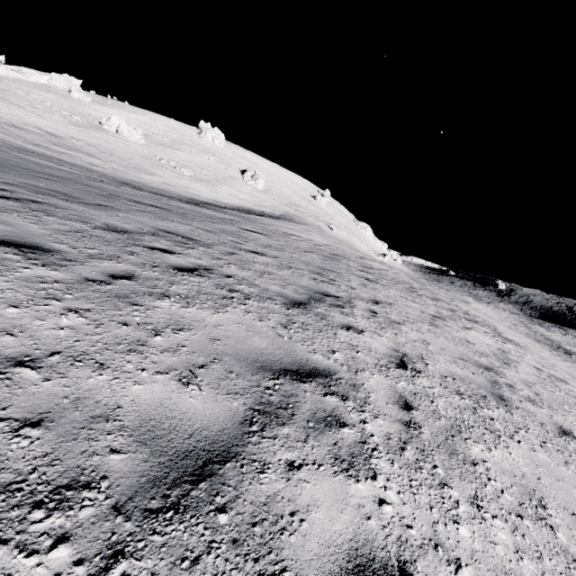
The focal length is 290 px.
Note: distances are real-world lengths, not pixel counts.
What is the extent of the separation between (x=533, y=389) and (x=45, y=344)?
950cm

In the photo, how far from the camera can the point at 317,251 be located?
15797mm

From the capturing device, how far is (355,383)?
11.7 ft

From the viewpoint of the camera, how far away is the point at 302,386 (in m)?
3.08

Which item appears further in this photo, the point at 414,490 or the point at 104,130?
the point at 104,130

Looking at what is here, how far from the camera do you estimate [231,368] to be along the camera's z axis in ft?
9.59

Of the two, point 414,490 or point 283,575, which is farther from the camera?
point 414,490

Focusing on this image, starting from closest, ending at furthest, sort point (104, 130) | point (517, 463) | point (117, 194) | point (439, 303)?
point (517, 463) < point (117, 194) < point (439, 303) < point (104, 130)

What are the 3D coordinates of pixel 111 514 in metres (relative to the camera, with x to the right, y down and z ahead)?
(-0.88, 1.12, 1.43)

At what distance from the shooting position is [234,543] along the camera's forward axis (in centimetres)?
150

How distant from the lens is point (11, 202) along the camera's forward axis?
555cm

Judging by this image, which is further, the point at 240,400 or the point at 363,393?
the point at 363,393

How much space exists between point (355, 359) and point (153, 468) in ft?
10.1

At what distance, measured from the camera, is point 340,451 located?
94.0 inches

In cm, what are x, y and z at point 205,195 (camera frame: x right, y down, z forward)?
(-1191, -1334, 4166)

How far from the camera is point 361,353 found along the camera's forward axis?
4.56m

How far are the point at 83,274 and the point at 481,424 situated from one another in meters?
5.67

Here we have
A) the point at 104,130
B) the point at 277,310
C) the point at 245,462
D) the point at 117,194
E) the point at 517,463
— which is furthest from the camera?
the point at 104,130

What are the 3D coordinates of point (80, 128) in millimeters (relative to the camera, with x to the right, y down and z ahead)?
(-31131, -23973, 43219)

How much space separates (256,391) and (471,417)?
327cm

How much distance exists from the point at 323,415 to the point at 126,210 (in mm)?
8908

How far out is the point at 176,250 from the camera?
20.6ft

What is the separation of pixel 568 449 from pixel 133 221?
9772 mm
